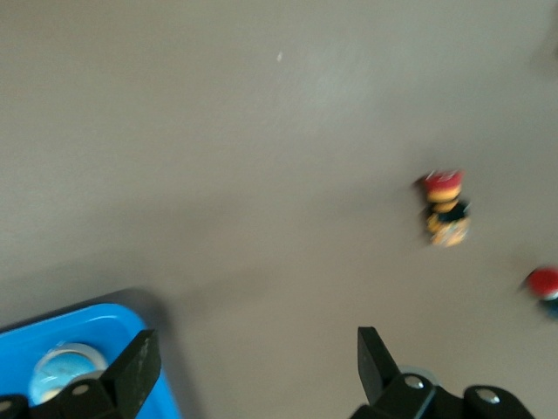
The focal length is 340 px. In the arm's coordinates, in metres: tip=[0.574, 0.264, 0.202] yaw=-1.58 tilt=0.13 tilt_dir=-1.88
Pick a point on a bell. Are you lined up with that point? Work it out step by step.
Bell: pixel (58, 368)
Spot straight below the gripper: (246, 238)
Gap right in the picture ≈ -0.183 m
Gap up in the picture ≈ -0.112 m
Picture right, in the arm's axes = (cos(yaw), sin(yaw)) = (cos(-1.58), sin(-1.58)) = (-0.009, -1.000)
Picture up, in the arm's axes = (-sin(yaw), cos(yaw)) = (1.000, -0.009)
Move = gap right * picture right + gap up * picture up = -0.183 * (-0.009, -1.000) + (-0.112) * (1.000, -0.009) = (-0.110, 0.184) m
Goal = tip + move = (0.574, 0.264) + (-0.110, 0.184) = (0.464, 0.448) m
Length of the move = sqrt((-0.110)^2 + 0.184^2) = 0.214 m
Lined up (within 0.02 m)? 0.214 >= 0.02, so no
